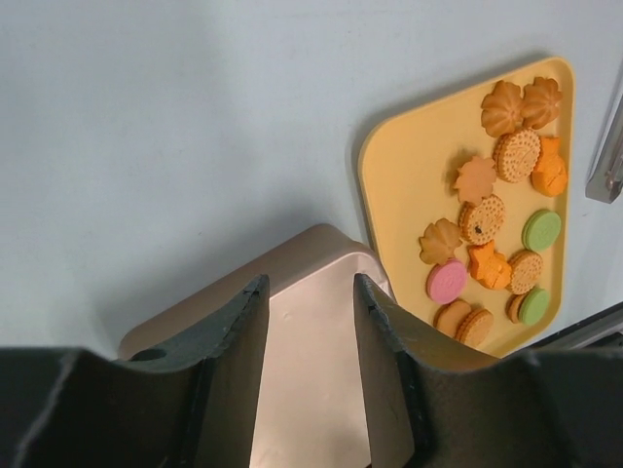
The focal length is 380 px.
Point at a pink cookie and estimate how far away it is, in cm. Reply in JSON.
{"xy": [446, 282], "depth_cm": 35.1}
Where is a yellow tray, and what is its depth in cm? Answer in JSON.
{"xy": [412, 155], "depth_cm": 29.1}
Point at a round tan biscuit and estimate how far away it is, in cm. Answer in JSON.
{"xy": [518, 150], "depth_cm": 32.1}
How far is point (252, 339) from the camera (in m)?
0.105
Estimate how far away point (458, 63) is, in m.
0.283
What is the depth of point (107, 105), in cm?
20.2
